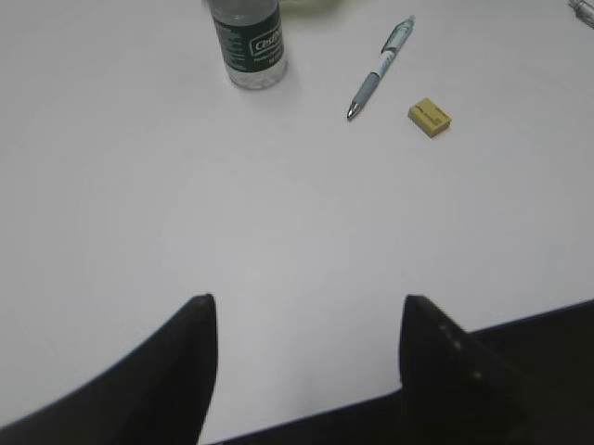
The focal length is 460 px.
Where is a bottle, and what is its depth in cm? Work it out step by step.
Position in the image: (246, 23)
Edges: (221, 46), (282, 38)
Apparent span = sqrt((282 - 221)**2 + (46 - 38)**2) = 62 px
Physical span ~ 5.4 cm
Depth = focal length * physical span / apparent span = 460 * 5.4 / 62 = 40.1 cm
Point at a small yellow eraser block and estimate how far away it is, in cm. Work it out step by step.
Position in the image: (425, 113)
Edges: (416, 104), (443, 130)
Apparent span = sqrt((443 - 416)**2 + (130 - 104)**2) = 37 px
Physical span ~ 3.3 cm
Depth = focal length * physical span / apparent span = 460 * 3.3 / 37 = 41.0 cm
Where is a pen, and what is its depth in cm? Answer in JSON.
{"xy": [403, 30], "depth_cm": 45.7}
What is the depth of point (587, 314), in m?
0.328
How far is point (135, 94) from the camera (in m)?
0.444
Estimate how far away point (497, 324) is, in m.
0.323
